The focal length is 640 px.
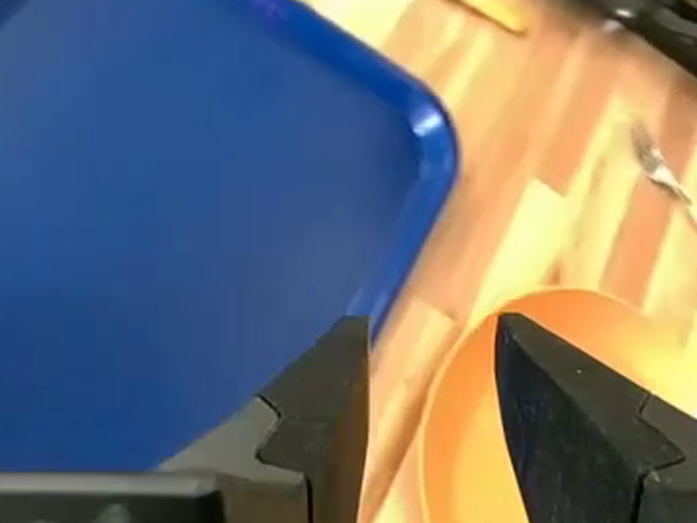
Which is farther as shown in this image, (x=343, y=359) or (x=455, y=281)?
(x=455, y=281)

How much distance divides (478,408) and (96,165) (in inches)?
12.34

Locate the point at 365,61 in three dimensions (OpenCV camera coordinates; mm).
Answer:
(14, -155, 484)

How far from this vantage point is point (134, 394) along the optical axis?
0.400m

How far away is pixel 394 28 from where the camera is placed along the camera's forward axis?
519 millimetres

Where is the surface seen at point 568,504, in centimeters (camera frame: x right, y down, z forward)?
(2.6, 2.9, 7.5)

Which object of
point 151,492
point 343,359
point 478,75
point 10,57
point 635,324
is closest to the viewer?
point 151,492

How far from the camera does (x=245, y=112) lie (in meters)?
0.465

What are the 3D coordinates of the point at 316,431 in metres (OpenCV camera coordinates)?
(-0.003, 0.018, 0.067)

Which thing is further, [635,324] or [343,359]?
[635,324]

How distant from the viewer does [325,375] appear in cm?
8.1

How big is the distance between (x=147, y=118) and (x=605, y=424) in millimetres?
428

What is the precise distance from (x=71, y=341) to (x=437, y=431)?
0.245m

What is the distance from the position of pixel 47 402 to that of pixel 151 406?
5.8 cm

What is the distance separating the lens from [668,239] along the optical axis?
54.3 cm

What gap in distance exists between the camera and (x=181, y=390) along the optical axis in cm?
40.9

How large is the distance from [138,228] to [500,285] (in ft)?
0.878

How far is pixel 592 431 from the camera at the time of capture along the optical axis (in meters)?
0.068

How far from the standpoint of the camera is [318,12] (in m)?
0.475

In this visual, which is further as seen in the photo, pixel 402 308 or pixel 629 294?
pixel 629 294

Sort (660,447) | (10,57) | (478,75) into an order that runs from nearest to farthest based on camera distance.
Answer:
(660,447) → (10,57) → (478,75)

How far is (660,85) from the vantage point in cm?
58.3

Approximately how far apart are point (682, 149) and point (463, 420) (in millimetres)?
339
